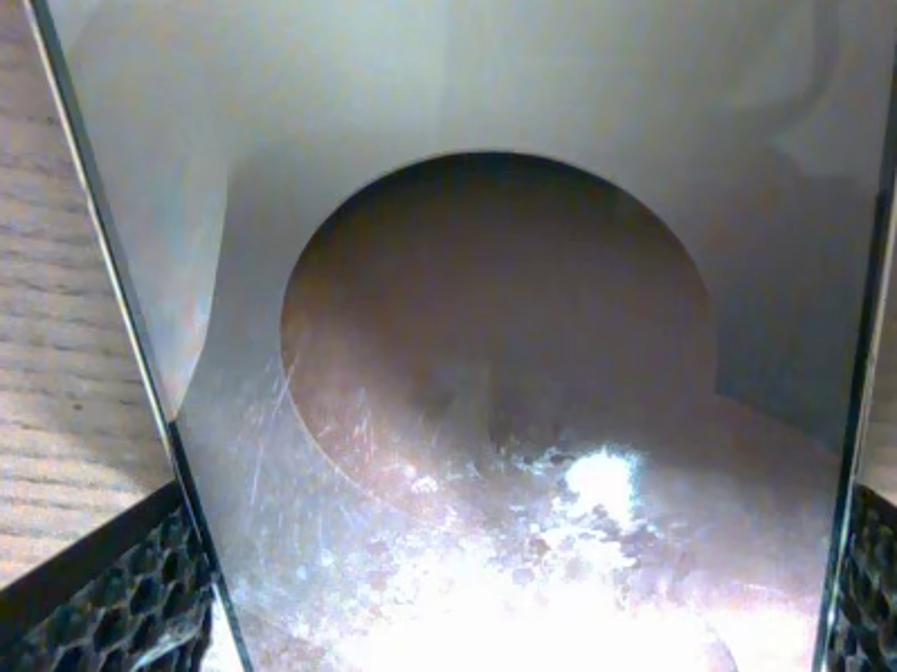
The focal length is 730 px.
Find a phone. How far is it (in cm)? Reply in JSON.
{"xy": [486, 104], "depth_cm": 6.9}
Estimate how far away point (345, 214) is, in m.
0.07
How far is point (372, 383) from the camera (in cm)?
7.8
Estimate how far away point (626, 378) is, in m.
0.08
